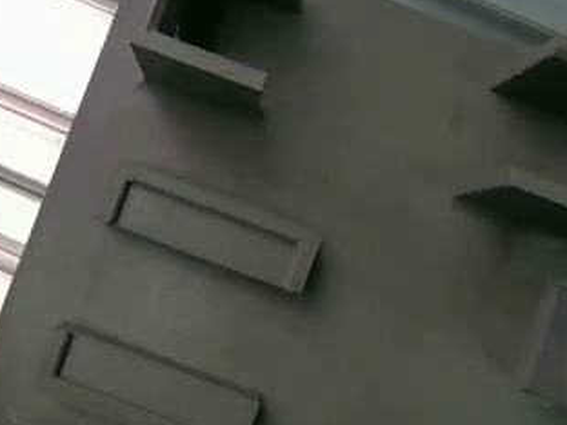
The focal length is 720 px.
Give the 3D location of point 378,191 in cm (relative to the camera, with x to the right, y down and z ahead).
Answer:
(2.7, -0.6, 20.6)

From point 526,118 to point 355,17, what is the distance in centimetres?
5.7

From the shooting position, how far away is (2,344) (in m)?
0.196

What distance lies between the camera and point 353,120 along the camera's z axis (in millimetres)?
206

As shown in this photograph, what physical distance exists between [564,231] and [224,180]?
94 mm

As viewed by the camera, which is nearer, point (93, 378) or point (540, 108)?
point (93, 378)

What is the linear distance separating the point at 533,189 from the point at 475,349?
5.8cm

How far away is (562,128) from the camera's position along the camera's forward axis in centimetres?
21.0

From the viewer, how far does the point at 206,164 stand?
0.202 meters

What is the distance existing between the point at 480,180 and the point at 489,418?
6.9 cm

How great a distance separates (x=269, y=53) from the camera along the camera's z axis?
0.674ft

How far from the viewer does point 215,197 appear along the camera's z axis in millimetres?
190

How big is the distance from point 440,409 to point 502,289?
0.038 m

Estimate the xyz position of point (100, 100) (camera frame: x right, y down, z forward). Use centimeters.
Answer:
(-5.2, -3.2, 20.1)

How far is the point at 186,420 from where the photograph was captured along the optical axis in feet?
0.621

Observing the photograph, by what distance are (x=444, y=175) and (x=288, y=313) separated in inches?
2.32

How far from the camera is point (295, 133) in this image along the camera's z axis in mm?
205

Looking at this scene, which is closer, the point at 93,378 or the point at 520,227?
the point at 93,378

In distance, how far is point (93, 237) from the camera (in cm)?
19.9

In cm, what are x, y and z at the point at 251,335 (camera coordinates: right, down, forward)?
(-0.9, 3.4, 20.1)
